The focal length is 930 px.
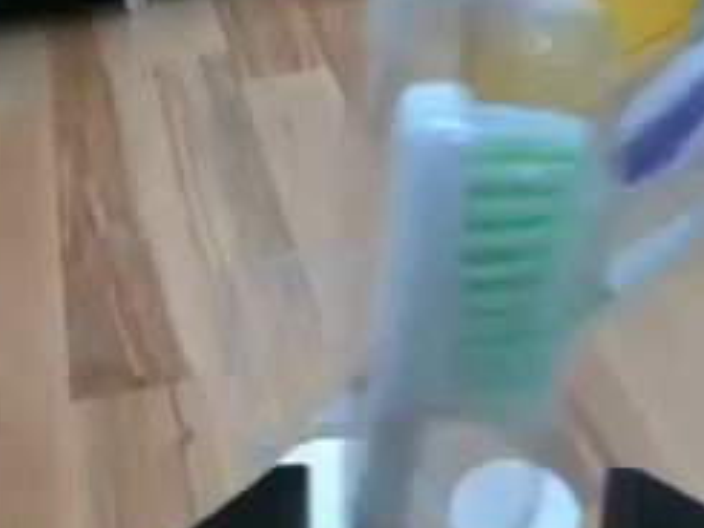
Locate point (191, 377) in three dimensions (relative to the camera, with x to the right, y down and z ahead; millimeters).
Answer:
(-54, 38, 312)

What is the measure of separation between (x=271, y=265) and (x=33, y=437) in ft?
0.35

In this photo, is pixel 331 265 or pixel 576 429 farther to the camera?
pixel 331 265

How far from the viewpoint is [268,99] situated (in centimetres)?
44.3

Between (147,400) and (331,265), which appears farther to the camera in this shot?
(331,265)

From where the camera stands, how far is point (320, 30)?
1.613 ft

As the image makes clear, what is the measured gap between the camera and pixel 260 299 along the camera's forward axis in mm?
340

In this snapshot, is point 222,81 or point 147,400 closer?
point 147,400

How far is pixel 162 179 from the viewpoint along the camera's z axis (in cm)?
39.8

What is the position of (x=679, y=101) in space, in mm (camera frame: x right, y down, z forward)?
(46, -23, 132)

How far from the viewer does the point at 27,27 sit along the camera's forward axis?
1.652 ft

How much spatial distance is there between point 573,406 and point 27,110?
29.0 centimetres

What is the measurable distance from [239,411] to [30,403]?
0.07m

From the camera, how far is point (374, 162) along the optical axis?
1.319 feet

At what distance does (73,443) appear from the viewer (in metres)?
0.29

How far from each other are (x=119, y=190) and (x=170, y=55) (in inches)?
4.33

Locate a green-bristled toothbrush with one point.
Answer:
(518, 228)

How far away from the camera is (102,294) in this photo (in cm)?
34.5
